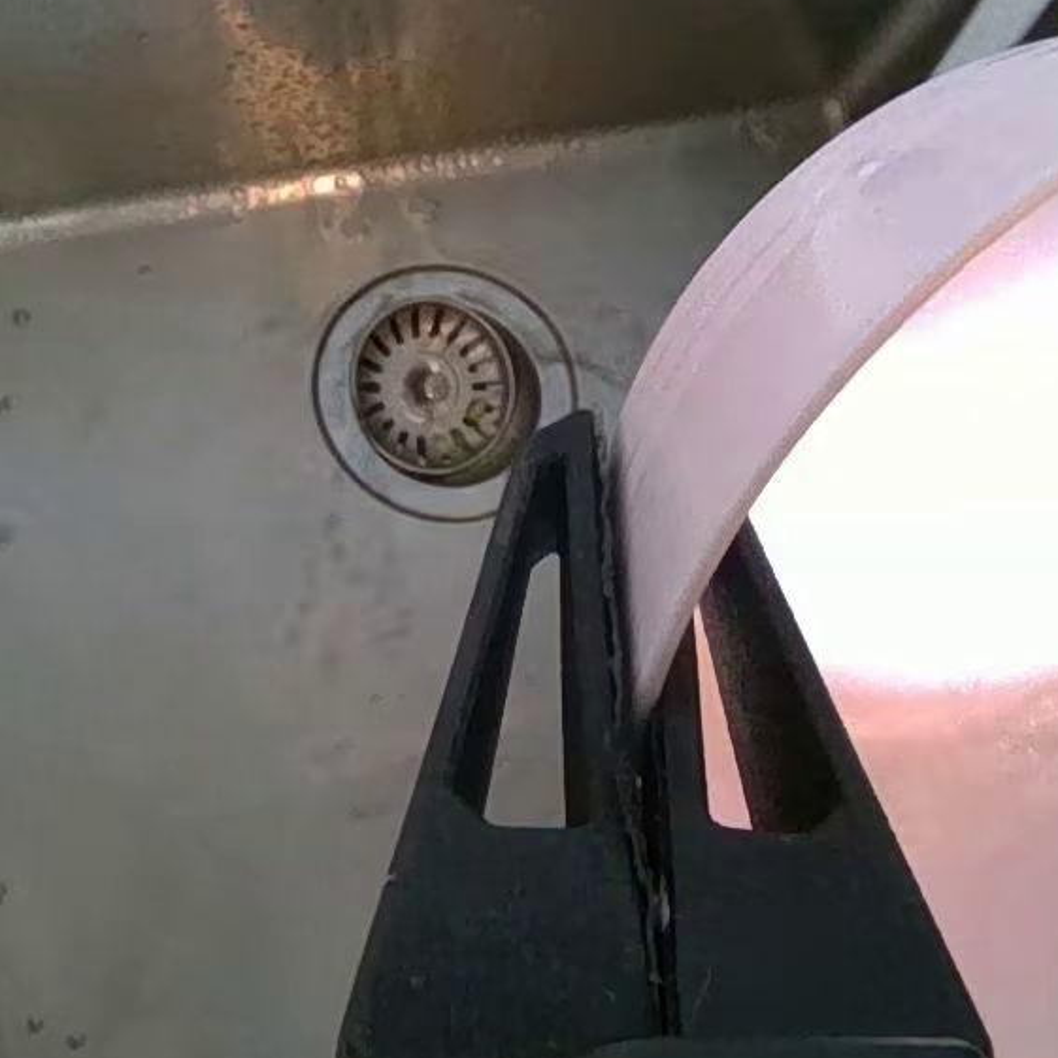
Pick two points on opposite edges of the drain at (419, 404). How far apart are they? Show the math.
True size ≈ 11.5 cm
Endpoints: (360, 482), (509, 287)
Size in pixels = √((509 - 360)² + (482 - 287)²) = 245 px
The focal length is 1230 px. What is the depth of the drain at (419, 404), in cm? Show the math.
Distance from the camera = focal length · true size / size in pixels = 1230 · 11.5 / 245 = 57.7 cm
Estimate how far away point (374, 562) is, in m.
0.52
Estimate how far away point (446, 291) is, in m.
0.56
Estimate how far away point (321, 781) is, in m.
0.50
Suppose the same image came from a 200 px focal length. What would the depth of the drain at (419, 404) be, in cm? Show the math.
Distance from the camera = focal length · true size / size in pixels = 200 · 11.5 / 245 = 9.4 cm
